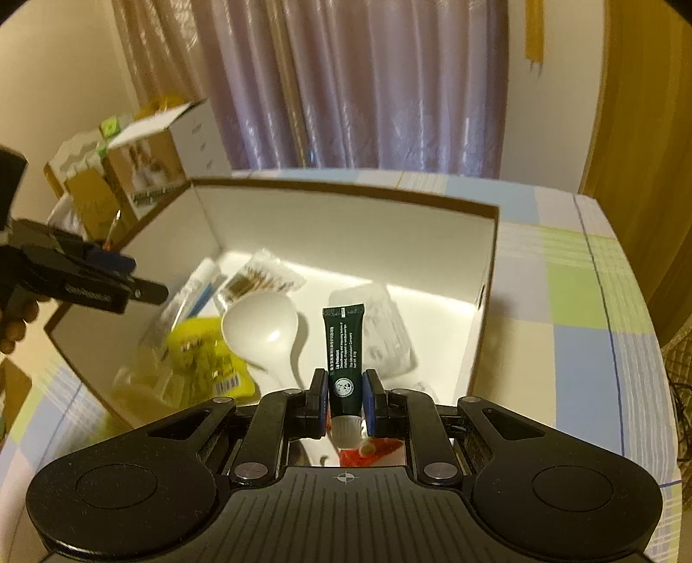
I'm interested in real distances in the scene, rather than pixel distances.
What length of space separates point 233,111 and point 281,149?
0.989 feet

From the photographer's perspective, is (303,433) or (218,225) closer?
(303,433)

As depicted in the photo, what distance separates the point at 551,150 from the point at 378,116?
82.0 cm

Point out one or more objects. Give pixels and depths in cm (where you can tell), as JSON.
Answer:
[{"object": "dark green tube", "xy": [344, 351], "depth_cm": 12.0}, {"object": "box", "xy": [485, 277]}]

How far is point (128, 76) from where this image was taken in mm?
1156

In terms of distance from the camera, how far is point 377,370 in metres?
0.26

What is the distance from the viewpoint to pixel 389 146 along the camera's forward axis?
4.217 ft

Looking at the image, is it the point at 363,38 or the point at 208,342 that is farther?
the point at 363,38

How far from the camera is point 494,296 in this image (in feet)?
1.03

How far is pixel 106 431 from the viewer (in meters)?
0.26

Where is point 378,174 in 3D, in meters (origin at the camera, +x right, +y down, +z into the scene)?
(0.054, -0.207, 0.505)

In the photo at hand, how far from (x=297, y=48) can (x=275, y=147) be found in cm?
48.2

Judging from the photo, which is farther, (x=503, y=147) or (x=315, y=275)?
(x=503, y=147)

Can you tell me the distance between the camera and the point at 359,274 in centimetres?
34.2

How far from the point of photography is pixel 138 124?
0.37 m

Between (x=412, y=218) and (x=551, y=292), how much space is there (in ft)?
0.60

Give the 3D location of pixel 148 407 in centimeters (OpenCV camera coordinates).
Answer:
(-18.0, 9.6, 24.9)

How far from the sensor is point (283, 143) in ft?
4.34
